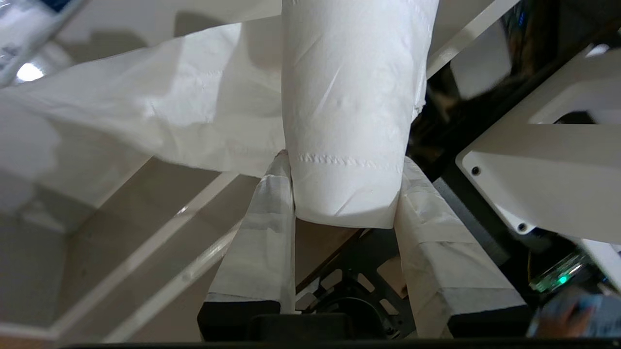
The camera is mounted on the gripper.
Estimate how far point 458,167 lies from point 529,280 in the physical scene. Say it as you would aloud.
seventeen centimetres

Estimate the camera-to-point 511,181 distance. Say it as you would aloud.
thirty-four centimetres

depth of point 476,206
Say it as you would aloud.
thirty-eight centimetres

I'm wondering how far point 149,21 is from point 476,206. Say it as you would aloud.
forty-four centimetres

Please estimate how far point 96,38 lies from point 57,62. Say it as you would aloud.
five centimetres

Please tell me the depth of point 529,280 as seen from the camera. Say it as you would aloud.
forty centimetres

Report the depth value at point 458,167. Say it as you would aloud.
thirty-eight centimetres

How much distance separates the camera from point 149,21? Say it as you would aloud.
thirty-seven centimetres

